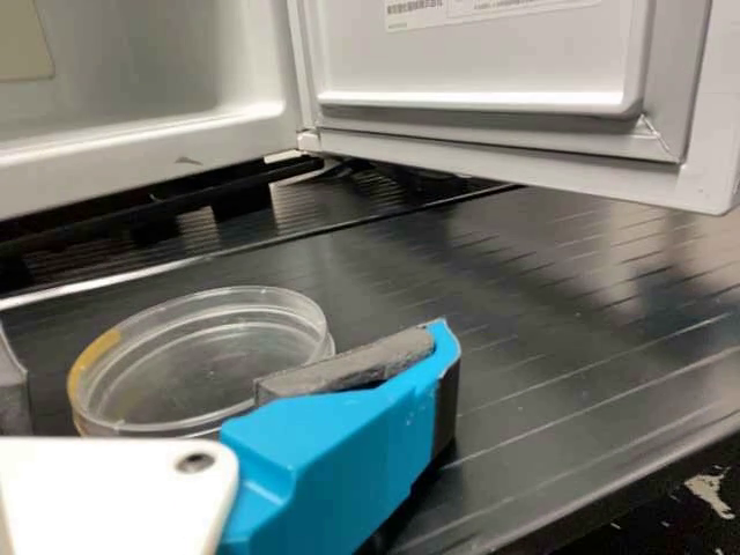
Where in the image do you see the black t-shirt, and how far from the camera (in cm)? Not visible
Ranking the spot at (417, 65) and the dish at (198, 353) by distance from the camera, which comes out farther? The spot at (417, 65)
